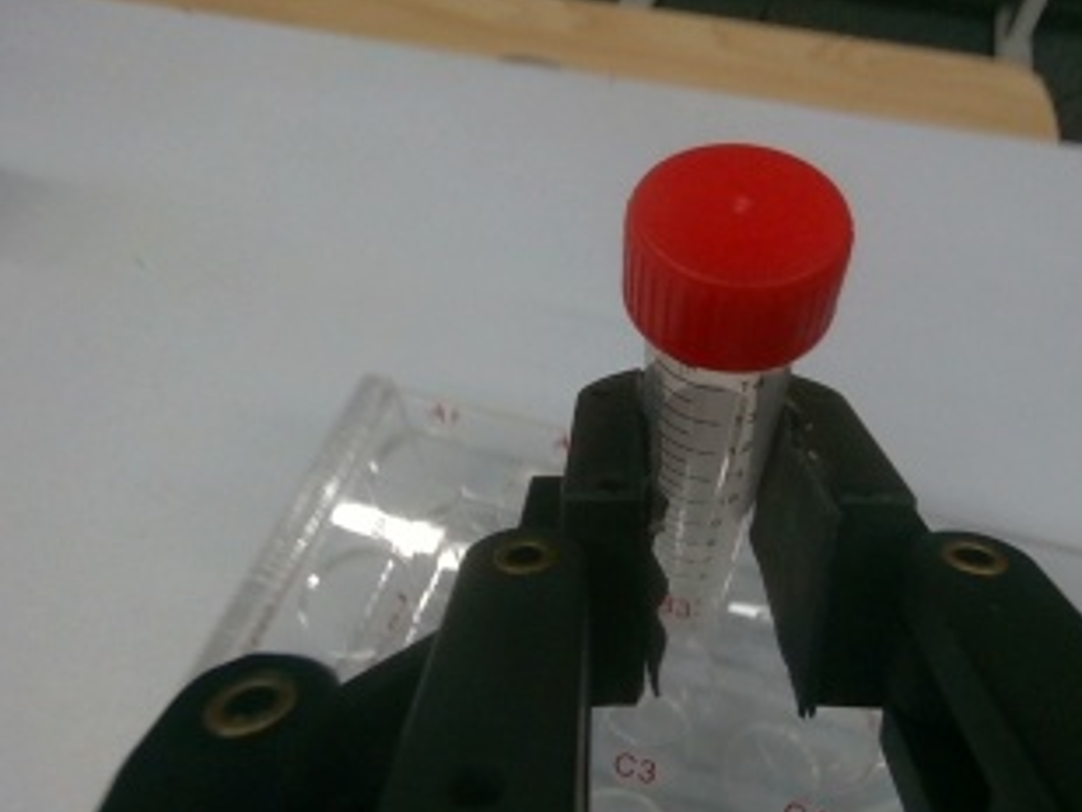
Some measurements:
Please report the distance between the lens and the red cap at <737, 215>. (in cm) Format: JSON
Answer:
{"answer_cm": 6}
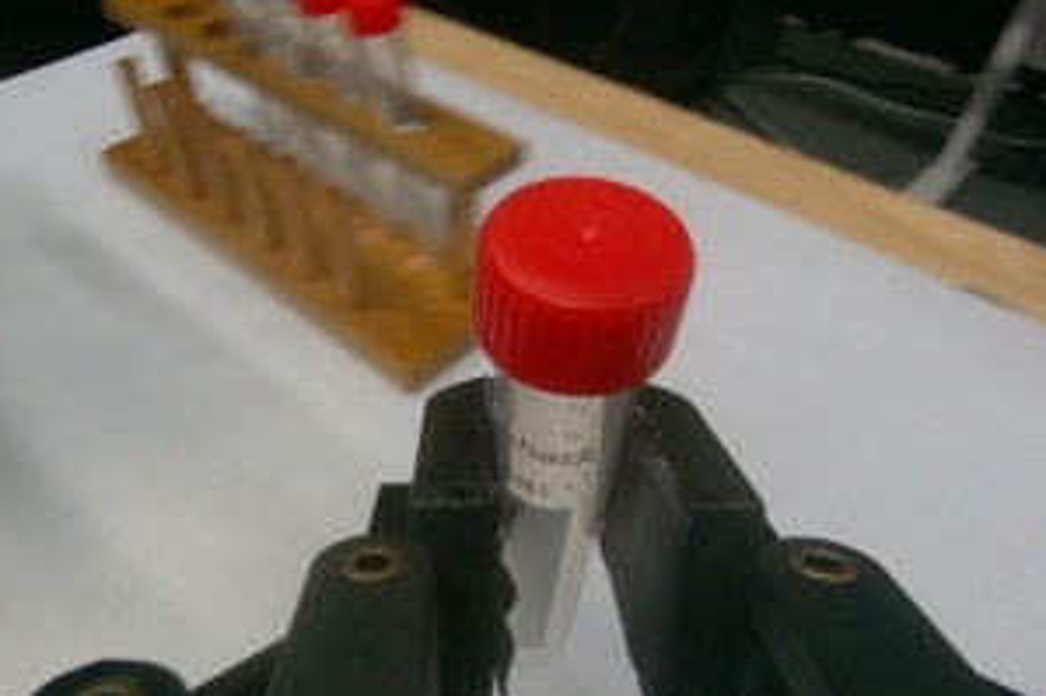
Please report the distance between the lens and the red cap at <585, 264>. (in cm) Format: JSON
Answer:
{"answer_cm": 6}
